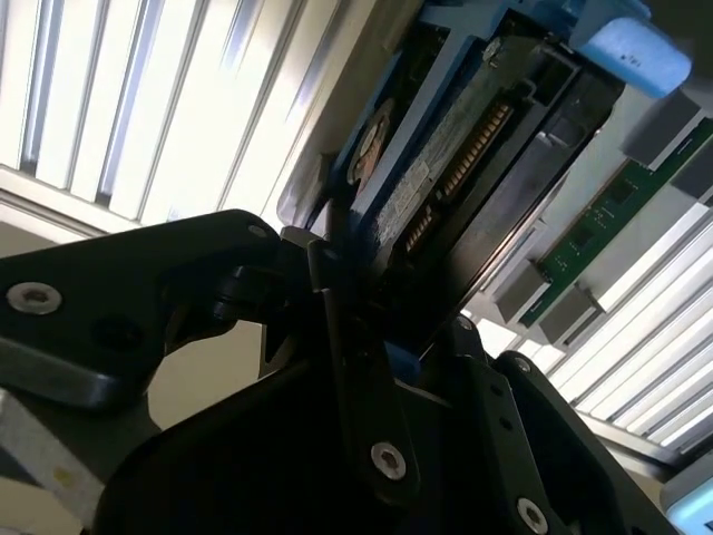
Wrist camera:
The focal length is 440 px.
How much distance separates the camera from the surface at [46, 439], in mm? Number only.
57
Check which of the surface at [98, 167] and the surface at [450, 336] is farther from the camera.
surface at [98, 167]
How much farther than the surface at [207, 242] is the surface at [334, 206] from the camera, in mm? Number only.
75
